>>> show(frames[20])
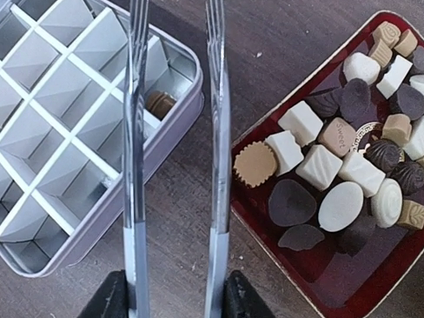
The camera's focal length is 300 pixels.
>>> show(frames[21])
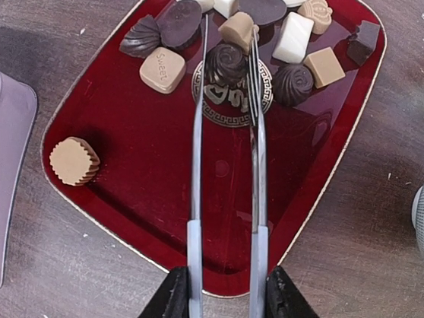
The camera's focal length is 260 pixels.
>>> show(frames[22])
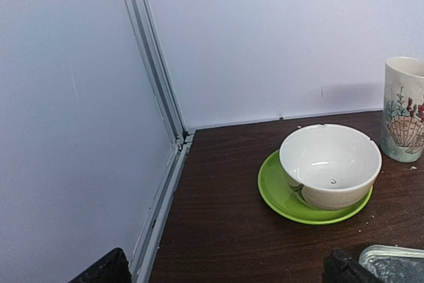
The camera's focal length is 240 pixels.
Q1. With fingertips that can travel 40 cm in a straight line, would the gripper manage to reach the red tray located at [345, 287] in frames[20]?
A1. Yes

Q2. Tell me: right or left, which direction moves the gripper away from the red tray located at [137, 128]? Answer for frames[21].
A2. right

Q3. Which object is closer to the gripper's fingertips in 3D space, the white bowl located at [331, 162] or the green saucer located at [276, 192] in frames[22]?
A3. green saucer

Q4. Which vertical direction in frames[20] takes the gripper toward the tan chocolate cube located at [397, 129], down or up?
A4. up

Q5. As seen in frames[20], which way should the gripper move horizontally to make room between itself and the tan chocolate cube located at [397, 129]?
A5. left

